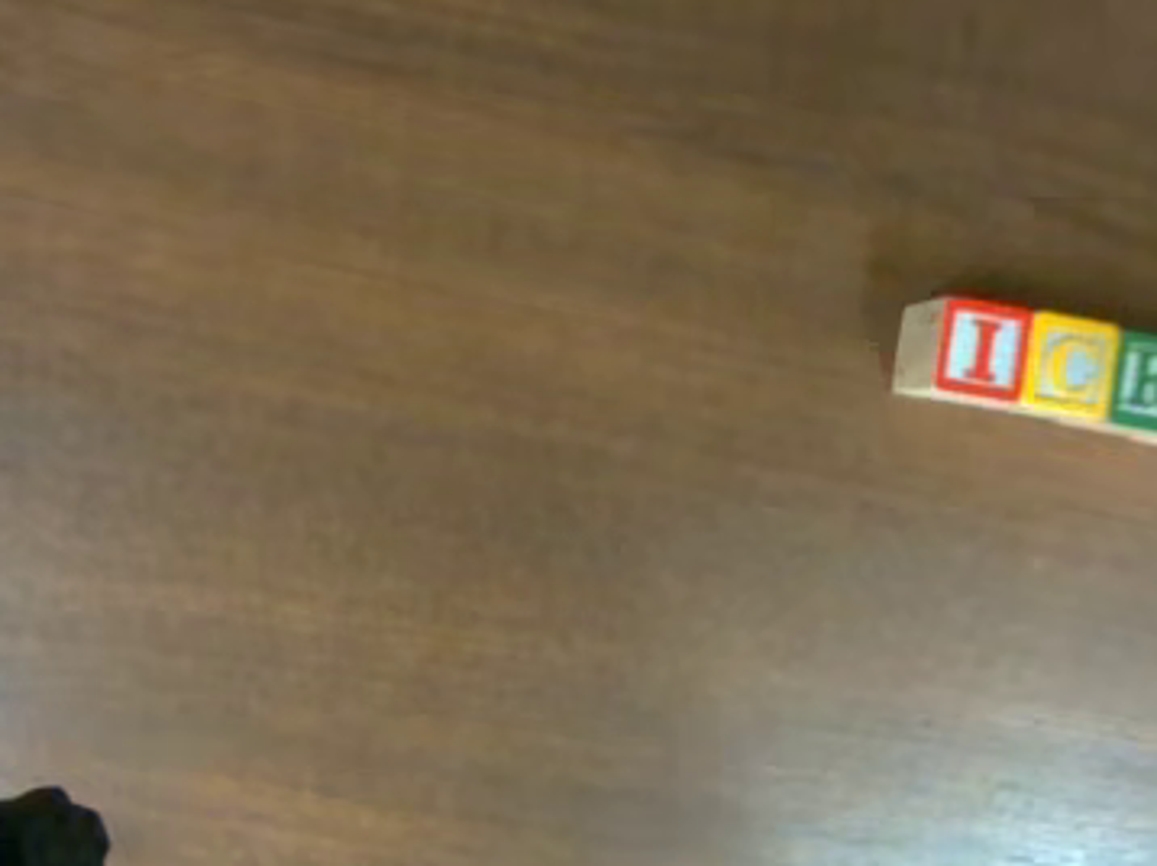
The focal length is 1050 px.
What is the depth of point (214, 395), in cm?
31.4
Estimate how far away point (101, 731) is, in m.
0.315
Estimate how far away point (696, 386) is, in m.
0.338
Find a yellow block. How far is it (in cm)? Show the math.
Location: (1068, 376)
Endpoints: (1063, 413), (1079, 321)
Span in pixels = sqrt((1079 - 1063)^2 + (413 - 321)^2) = 93 px
Real span: about 3.0 cm
Depth = focal length * real span / span in pixels = 1050 * 3.0 / 93 = 33.9 cm
